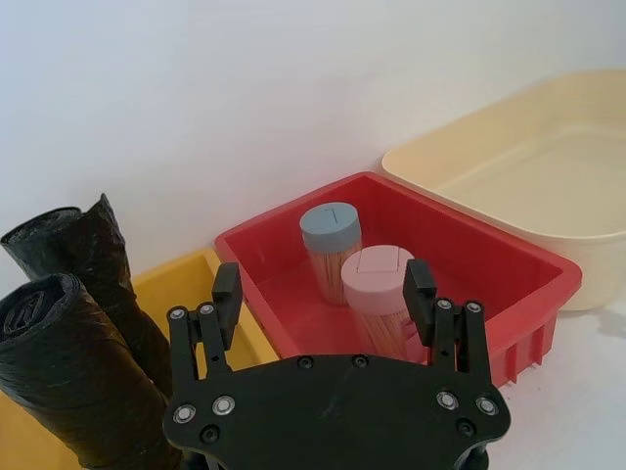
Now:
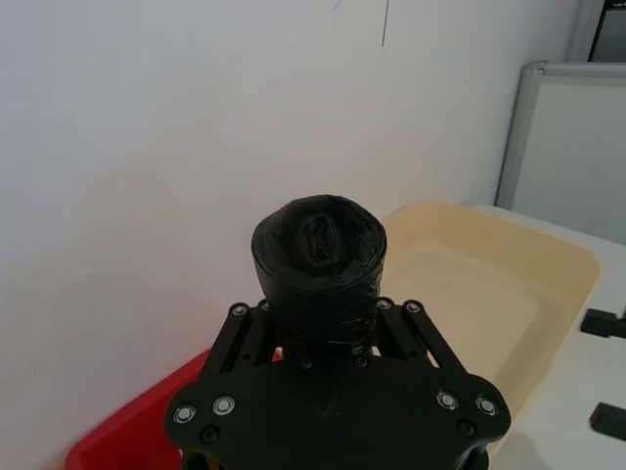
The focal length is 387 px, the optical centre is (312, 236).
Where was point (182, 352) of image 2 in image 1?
[301, 185]
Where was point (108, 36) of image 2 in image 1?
out of view
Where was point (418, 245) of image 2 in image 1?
[553, 129]
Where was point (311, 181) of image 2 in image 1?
[424, 31]
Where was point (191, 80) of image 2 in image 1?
out of view
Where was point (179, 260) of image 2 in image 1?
[298, 90]
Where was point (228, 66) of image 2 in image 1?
out of view
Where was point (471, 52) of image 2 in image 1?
out of view
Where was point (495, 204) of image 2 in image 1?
out of view
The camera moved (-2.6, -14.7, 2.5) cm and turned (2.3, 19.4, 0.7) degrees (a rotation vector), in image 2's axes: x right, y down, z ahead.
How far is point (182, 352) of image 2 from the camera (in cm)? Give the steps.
Same point in image 1: (301, 185)
Lens distortion: small
With the camera's turn undone = (301, 185) rotated by (-2.3, -19.4, -0.7) degrees = (163, 199)
Shift in y = 199 − 352 = -153 px
Pixels from centre = 199 − 236 = -37 px
Depth = (focal length × move down − pixels from centre × move ahead) ÷ shift = (387 × (-14.7) − (-37) × 2.5) ÷ (-153) = (-5688.9 − (-92.5)) ÷ (-153) = -5596.4 ÷ (-153) = 36.6 cm
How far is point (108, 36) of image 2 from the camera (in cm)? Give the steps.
Same point in image 1: out of view, so can't triangulate
Estimated depth ≈ 23.1 cm
